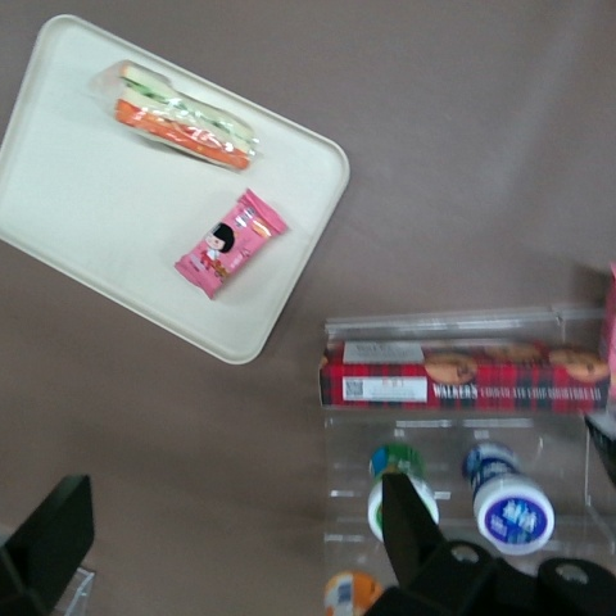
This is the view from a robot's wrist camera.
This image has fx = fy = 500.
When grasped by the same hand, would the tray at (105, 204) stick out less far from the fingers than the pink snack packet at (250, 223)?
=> No
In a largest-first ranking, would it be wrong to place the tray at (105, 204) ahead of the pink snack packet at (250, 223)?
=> No
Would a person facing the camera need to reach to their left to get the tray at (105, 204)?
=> No
